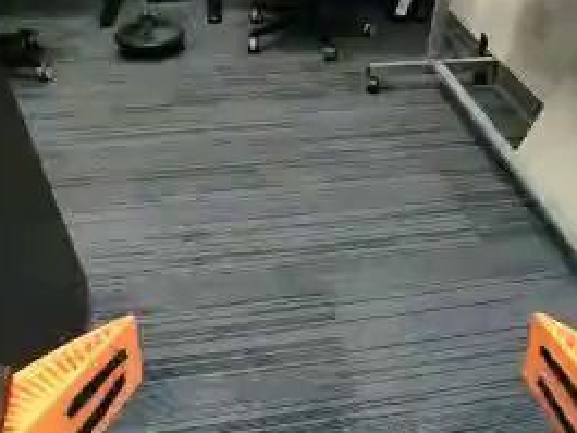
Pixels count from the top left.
- Out of the surface at (112, 90) and the surface at (299, 3), which is closer in?
- The surface at (112, 90).
- How far does the surface at (112, 344) lie from the point of view of this shot (feet)?
- Around 0.6 ft.
- The surface at (201, 88) and the surface at (242, 31): how much farther off is the second one (feet)?
- Around 1.5 ft.
- how far away is the surface at (242, 31) from the surface at (556, 99)
I need it in feet.
- Around 5.4 ft.
- The surface at (299, 3) is how far from the surface at (112, 344) (feet)?
- Around 9.4 ft.
